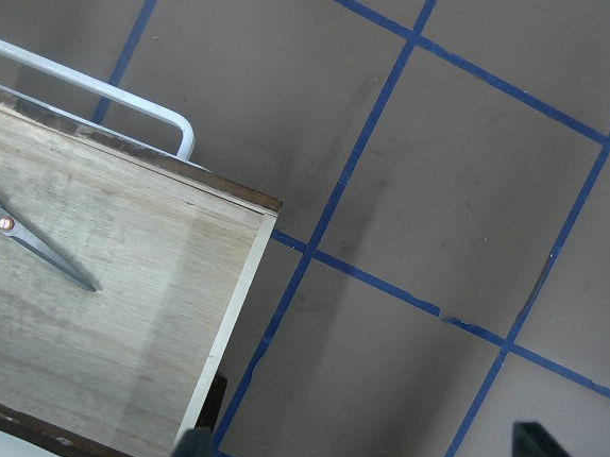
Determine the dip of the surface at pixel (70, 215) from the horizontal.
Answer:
3 degrees
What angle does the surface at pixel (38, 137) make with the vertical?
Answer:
23 degrees
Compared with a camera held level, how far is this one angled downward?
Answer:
87 degrees
